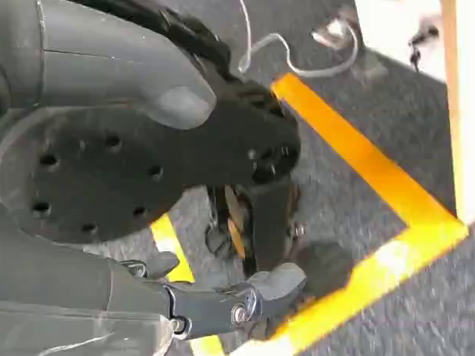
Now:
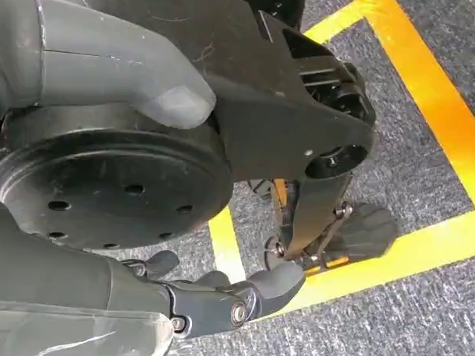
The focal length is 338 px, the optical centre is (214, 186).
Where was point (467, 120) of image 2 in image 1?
[380, 158]
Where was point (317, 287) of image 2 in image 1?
[293, 335]
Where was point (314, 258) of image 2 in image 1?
hidden
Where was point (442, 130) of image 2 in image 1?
[364, 169]
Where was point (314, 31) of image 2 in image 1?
hidden
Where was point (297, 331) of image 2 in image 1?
out of view
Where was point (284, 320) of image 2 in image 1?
out of view
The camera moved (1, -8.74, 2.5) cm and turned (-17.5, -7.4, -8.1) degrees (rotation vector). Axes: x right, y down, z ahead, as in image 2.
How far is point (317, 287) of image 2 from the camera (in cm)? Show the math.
In image 1: (293, 335)
Lens distortion: small
Without the rotation = (293, 335) rotated by (17.5, 7.4, 8.1) degrees = (318, 238)
Parallax in y = 238 - 287 = -49 px
Pixels from centre = 238 - 186 = 52 px
Depth = (focal length · move down - pixels from centre · move ahead) / parallax = (338 · (-8.74) - 52 · 2.5) / (-49) = (-2954.12 - 130) / (-49) = -3084.12 / (-49) = 62.9 cm
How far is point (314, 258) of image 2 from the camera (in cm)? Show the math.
In image 1: hidden, so can't triangulate
Estimated depth ≈ 58.4 cm
